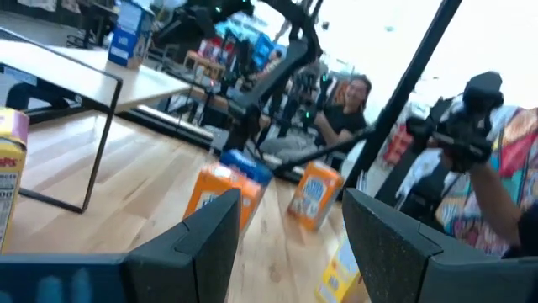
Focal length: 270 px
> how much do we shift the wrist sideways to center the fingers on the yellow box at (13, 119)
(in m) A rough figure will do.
Just about 0.24 m to the left.
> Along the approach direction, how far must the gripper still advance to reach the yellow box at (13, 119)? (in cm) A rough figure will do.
Close to 14 cm.
